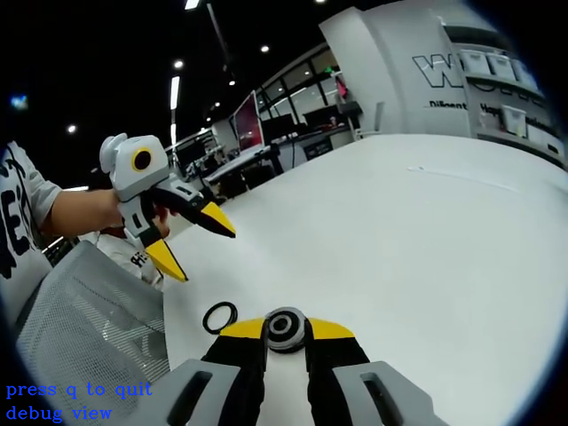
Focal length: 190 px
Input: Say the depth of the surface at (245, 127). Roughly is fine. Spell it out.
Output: Sixty-nine centimetres
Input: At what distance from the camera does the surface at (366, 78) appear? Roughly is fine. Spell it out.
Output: One hundred thirty-eight centimetres
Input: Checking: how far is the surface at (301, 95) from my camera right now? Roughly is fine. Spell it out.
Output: Two hundred eighty-two centimetres
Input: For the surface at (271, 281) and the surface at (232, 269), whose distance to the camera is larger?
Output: The surface at (232, 269)
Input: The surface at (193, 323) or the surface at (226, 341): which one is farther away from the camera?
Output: The surface at (193, 323)
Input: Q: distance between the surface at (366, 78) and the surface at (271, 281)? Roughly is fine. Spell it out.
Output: Two hundred fifteen centimetres
